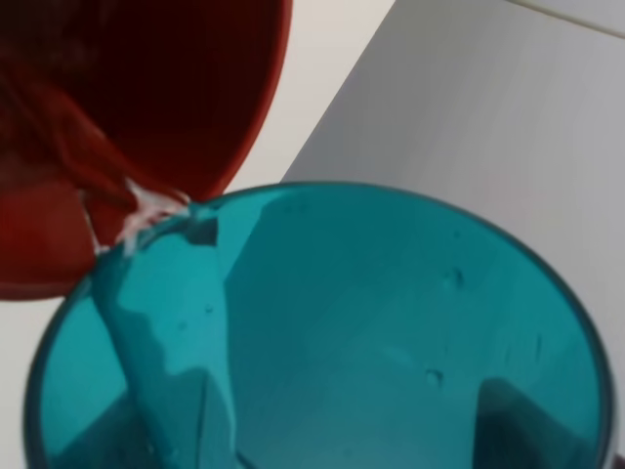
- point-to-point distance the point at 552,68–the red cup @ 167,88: 13.3 inches
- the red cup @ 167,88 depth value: 5.6 inches
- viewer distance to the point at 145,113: 5.6 inches
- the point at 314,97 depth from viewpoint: 11.6 inches
